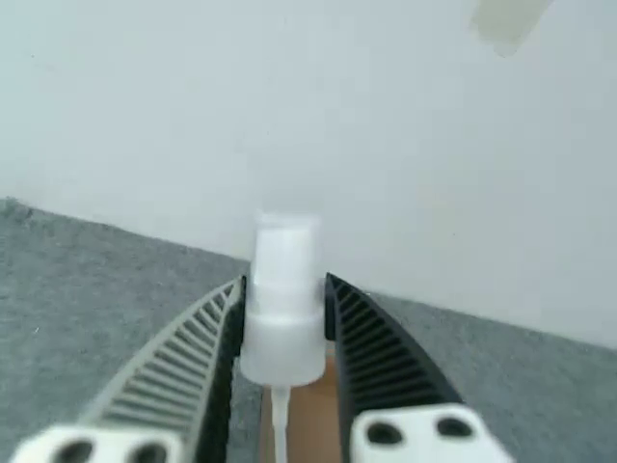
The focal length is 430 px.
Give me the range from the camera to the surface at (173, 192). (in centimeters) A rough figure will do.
About 54 centimeters
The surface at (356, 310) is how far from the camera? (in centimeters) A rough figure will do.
About 11 centimeters
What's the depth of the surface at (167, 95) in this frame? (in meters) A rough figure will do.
About 0.47 meters
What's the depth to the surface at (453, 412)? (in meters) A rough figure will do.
About 0.08 meters
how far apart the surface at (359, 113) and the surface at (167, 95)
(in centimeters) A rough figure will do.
About 21 centimeters
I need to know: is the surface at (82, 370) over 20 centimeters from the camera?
Yes
